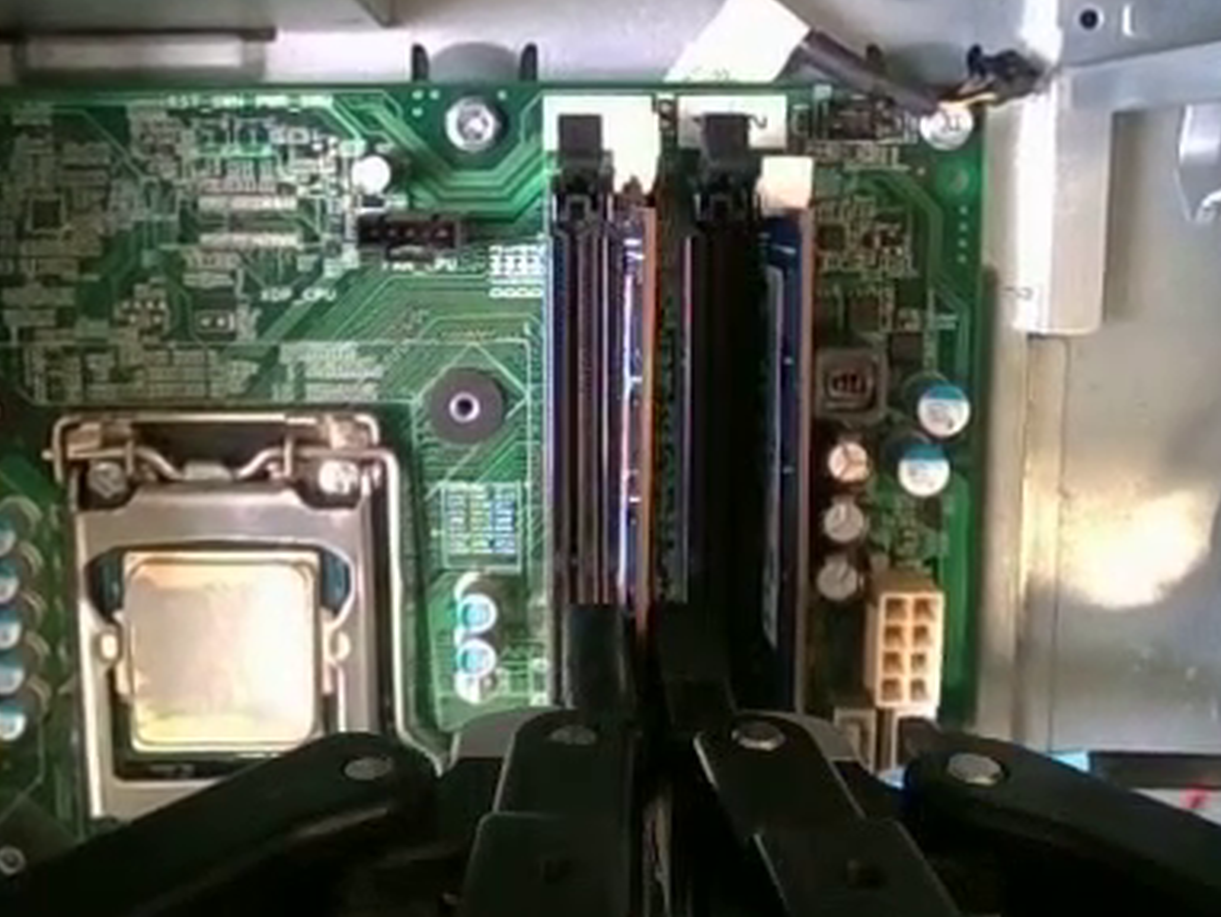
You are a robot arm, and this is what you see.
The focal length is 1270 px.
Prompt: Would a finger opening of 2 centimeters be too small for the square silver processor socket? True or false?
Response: true

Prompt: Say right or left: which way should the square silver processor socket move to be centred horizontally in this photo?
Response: right

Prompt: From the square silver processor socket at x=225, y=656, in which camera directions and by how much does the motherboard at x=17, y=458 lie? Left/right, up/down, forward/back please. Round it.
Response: left: 3 centimeters, up: 3 centimeters, forward: 0 centimeters

